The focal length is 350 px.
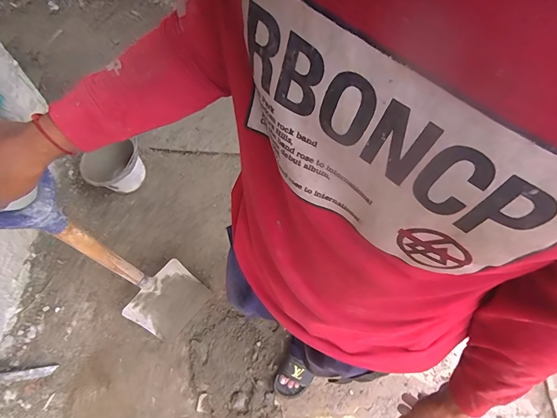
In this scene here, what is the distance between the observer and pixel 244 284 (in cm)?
57.6

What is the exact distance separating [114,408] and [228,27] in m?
1.239

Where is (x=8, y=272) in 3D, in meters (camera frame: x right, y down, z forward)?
(-0.914, 0.216, 1.142)

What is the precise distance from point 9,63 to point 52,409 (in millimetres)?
1119

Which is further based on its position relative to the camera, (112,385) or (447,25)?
(112,385)

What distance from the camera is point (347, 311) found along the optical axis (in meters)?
0.354

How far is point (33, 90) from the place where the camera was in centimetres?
124.3

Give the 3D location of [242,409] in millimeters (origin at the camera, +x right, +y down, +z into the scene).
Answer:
(-119, 664, 1106)

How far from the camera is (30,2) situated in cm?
176.0

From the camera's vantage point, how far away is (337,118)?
20.7cm

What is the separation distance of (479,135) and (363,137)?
0.195 ft

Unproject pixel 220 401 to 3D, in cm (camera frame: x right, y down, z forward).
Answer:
(-19.2, 64.3, 111.5)

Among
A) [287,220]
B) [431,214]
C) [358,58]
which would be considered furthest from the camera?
[287,220]

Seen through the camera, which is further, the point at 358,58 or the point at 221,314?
the point at 221,314

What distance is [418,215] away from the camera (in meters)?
0.212

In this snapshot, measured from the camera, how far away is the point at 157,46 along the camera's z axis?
0.364m

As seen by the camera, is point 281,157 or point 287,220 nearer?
point 281,157

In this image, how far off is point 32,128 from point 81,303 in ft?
3.471

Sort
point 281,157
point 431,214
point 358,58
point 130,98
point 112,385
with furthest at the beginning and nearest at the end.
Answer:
1. point 112,385
2. point 130,98
3. point 281,157
4. point 431,214
5. point 358,58

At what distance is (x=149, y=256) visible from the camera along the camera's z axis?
4.297 ft

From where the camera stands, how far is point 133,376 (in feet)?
3.722

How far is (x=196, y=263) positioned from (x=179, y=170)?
443mm

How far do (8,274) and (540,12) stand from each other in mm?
1453
